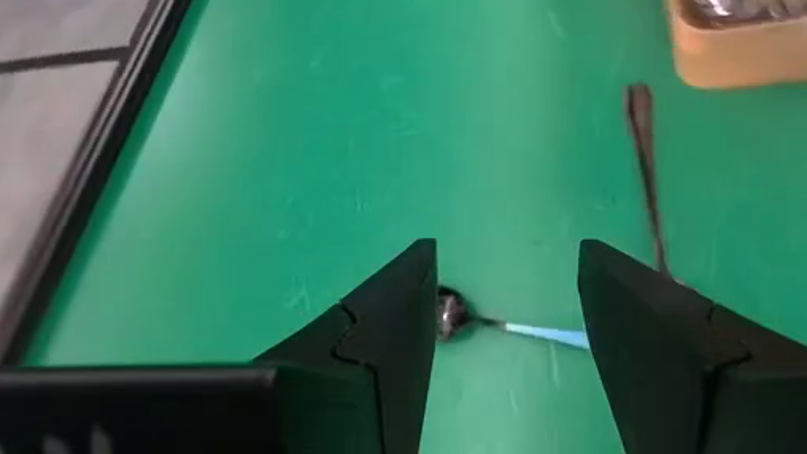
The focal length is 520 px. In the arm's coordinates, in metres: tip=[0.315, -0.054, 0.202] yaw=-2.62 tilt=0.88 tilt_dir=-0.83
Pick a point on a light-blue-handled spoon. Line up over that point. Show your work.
Light-blue-handled spoon: pixel (504, 327)
Spot straight below the gripper: (576, 380)
Offset right in the image ≈ -0.039 m
Offset up in the image ≈ 0.030 m
Image right, in the arm's axes = (cos(yaw), sin(yaw)) = (cos(-2.62), sin(-2.62)) = (-0.867, -0.498)
Image up, in the arm's axes = (-sin(yaw), cos(yaw)) = (0.498, -0.867)
Move = offset right * image right + offset up * image up = -0.039 * (-0.867, -0.498) + 0.030 * (0.498, -0.867) = (0.049, -0.007) m
New position = tip + move = (0.315, -0.054) + (0.049, -0.007) = (0.364, -0.061) m
Distance to move = sqrt(0.049^2 + (-0.007)^2) = 0.049 m
Lined up before the move (within 0.02 m)? 0.049 >= 0.02, so no
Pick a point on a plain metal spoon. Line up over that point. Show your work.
Plain metal spoon: pixel (642, 176)
Spot straight below the gripper: (576, 380)
Offset right in the image ≈ 0.053 m
Offset up in the image ≈ 0.117 m
Image right, in the arm's axes = (cos(yaw), sin(yaw)) = (cos(-2.62), sin(-2.62)) = (-0.867, -0.498)
Image up, in the arm's axes = (-sin(yaw), cos(yaw)) = (0.498, -0.867)
Move = offset right * image right + offset up * image up = 0.053 * (-0.867, -0.498) + 0.117 * (0.498, -0.867) = (0.012, -0.128) m
New position = tip + move = (0.315, -0.054) + (0.012, -0.128) = (0.327, -0.182) m
Distance to move = sqrt(0.012^2 + (-0.128)^2) = 0.129 m
Lined up before the move (within 0.02 m)? 0.129 >= 0.02, so no
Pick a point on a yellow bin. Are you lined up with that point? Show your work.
Yellow bin: pixel (774, 59)
Spot straight below the gripper: (576, 380)
Offset right in the image ≈ 0.136 m
Offset up in the image ≈ 0.168 m
Image right, in the arm's axes = (cos(yaw), sin(yaw)) = (cos(-2.62), sin(-2.62)) = (-0.867, -0.498)
Image up, in the arm's axes = (-sin(yaw), cos(yaw)) = (0.498, -0.867)
Move = offset right * image right + offset up * image up = 0.136 * (-0.867, -0.498) + 0.168 * (0.498, -0.867) = (-0.034, -0.213) m
New position = tip + move = (0.315, -0.054) + (-0.034, -0.213) = (0.281, -0.267) m
Distance to move = sqrt((-0.034)^2 + (-0.213)^2) = 0.216 m
Lined up (within 0.02 m)? 0.216 >= 0.02, so no
